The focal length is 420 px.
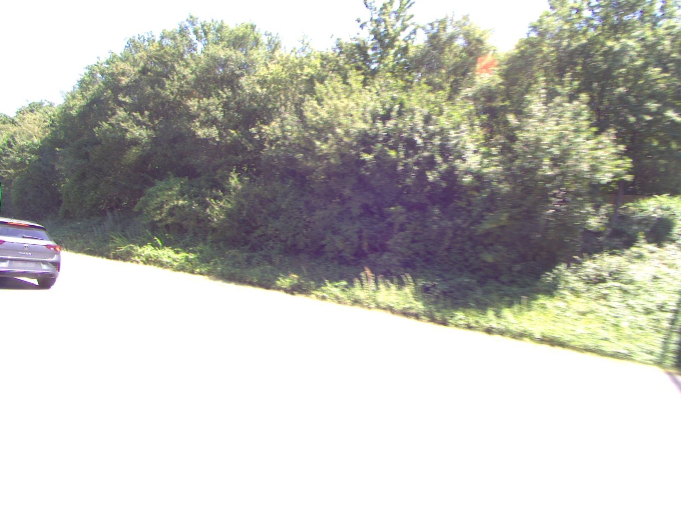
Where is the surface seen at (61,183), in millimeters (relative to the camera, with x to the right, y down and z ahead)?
(-25197, -6242, 39756)

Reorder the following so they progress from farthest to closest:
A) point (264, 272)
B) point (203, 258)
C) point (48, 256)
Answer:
point (203, 258) > point (264, 272) > point (48, 256)

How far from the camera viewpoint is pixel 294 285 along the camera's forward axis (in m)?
18.5

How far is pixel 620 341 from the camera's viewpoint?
12.0 meters

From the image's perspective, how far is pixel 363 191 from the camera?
808 inches

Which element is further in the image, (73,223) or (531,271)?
(73,223)

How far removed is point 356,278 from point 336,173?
6.43 metres

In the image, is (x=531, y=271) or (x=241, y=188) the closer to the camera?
(x=531, y=271)

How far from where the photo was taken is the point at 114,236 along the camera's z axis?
1186 inches

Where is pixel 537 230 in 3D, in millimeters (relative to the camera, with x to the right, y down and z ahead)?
(7731, -909, 16098)

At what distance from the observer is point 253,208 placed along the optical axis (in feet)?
78.2

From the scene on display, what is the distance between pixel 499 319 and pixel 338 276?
7715mm

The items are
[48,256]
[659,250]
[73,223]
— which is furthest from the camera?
[73,223]

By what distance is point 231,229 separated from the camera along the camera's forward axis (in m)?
23.6

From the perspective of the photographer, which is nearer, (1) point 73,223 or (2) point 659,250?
(2) point 659,250

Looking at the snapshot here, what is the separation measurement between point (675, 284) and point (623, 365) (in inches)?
306

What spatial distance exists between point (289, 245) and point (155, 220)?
9797 millimetres

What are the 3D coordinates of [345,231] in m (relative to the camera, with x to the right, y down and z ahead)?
(0.27, -1.10, 20.31)

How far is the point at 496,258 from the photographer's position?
16.7 meters

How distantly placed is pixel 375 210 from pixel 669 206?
14.3 metres

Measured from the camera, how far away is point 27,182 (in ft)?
129

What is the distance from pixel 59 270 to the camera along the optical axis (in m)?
9.38

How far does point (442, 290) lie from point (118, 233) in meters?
23.7
